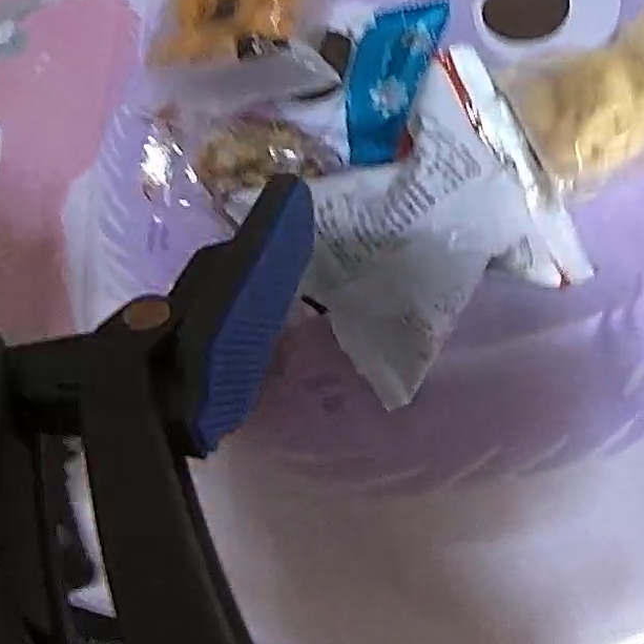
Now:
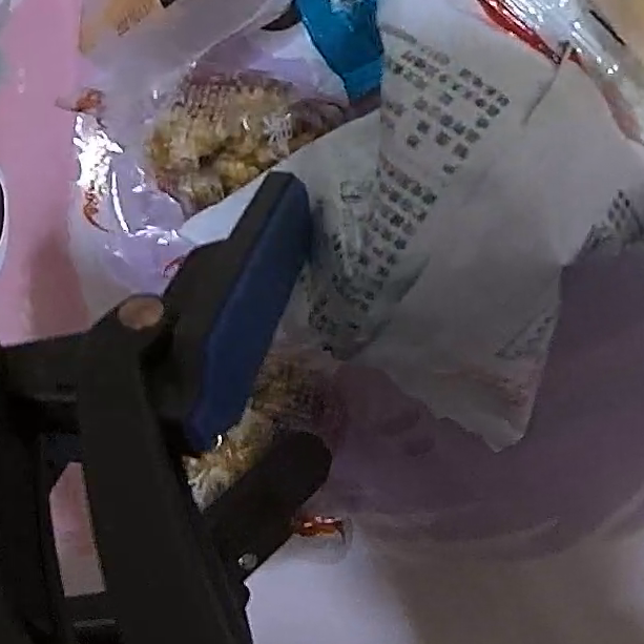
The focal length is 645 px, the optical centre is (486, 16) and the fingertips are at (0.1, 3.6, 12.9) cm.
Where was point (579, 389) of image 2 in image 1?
[457, 376]
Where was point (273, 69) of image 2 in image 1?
[300, 123]
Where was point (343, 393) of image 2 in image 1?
[283, 354]
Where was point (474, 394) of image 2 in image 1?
[392, 359]
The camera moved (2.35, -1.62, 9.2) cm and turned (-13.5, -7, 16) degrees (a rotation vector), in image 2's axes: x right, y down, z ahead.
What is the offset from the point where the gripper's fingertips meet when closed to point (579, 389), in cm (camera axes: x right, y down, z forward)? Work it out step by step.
In image 1: (457, 376)
Lens distortion: noticeable, but triangulation still works here
With the camera's turn undone = (457, 376) rotated by (13.5, 7, -16) degrees = (606, 185)
Parallax in y = 185 - 389 = -204 px
Pixels from centre = 185 - 16 = 169 px
Depth = (focal length · move down - pixels from centre · move ahead) / parallax = (645 · (-1.62) - 169 · 9.2) / (-204) = (-1044.9 - 1554.8) / (-204) = -2599.7 / (-204) = 12.7 cm
Right of the camera ≈ 2.1 cm
Down from the camera ≈ 8.4 cm
From the fingertips = (right, down, depth) - fingertips = (2.1, 8.4, 12.7) - (0.1, 3.6, 12.9) = (2.0, 4.8, -0.2) cm
Would the fingertips close on that exact spot? no
